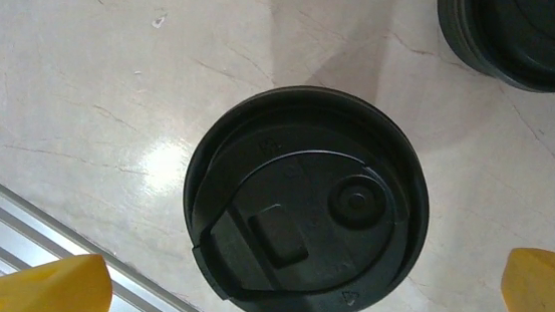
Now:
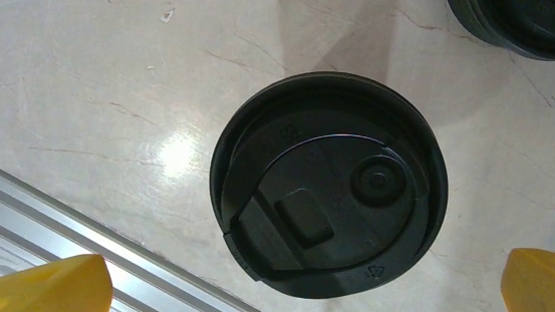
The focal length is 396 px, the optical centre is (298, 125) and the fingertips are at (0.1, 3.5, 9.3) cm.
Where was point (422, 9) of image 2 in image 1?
[414, 33]
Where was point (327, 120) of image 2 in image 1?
[309, 136]
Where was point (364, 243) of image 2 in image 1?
[339, 266]
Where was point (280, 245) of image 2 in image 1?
[251, 263]
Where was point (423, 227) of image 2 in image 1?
[401, 253]
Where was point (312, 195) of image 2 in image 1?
[287, 212]
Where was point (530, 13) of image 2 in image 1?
[521, 44]
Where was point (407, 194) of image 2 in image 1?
[387, 217]
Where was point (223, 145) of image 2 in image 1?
[200, 155]
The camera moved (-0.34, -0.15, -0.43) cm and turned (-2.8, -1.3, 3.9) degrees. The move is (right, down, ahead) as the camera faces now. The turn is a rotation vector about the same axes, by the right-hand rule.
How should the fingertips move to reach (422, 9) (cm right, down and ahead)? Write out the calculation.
In image 1: (414, 33)
Lens distortion: small
With the camera's turn undone = (414, 33) rotated by (2.8, 1.3, -3.9) degrees = (418, 3)
Shift in y = 3 - 9 = -6 px, too small to triangulate
Estimated depth ≈ 22.8 cm
Right of the camera = (x - centre x) × depth / focal length = (422 - 298) × 22.8 / 396 = 7.1 cm
Down from the camera = (y - centre y) × depth / focal length = (9 - 125) × 22.8 / 396 = -6.7 cm
From the fingertips = (right, down, depth) - fingertips = (7.1, -6.7, 22.8) - (0.1, 3.5, 9.3) = (7.0, -10.2, 13.5) cm
Between the fingers? no
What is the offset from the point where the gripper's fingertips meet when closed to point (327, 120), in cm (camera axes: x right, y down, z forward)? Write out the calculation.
In image 1: (309, 136)
Lens distortion: small
With the camera's turn undone = (309, 136) rotated by (2.8, 1.3, -3.9) degrees = (318, 116)
Shift in x = 318 - 327 = -9 px, too small to triangulate
Estimated depth ≈ 12.6 cm
Right of the camera = (x - centre x) × depth / focal length = (327 - 298) × 12.6 / 396 = 0.9 cm
Down from the camera = (y - centre y) × depth / focal length = (120 - 125) × 12.6 / 396 = -0.2 cm
From the fingertips = (right, down, depth) - fingertips = (0.9, -0.2, 12.6) - (0.1, 3.5, 9.3) = (0.8, -3.7, 3.3) cm
Between the fingers? no
